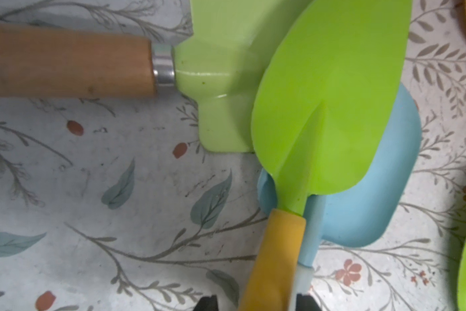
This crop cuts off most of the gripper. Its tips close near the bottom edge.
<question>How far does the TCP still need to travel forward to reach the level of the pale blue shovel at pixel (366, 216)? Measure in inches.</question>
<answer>1.4 inches in the pointing direction.</answer>
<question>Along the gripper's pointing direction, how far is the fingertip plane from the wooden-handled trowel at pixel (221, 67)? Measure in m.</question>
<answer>I'd say 0.051 metres.</answer>
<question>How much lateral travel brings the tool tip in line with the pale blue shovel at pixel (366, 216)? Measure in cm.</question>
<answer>For the pale blue shovel at pixel (366, 216): 6.0 centimetres right.</answer>
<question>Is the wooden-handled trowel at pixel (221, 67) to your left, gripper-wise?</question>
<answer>Yes</answer>
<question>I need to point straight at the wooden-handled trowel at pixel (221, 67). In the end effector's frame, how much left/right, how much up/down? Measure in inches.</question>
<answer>Aligning the claw with the wooden-handled trowel at pixel (221, 67) in the gripper frame takes 0.6 inches left and 3.3 inches up.</answer>
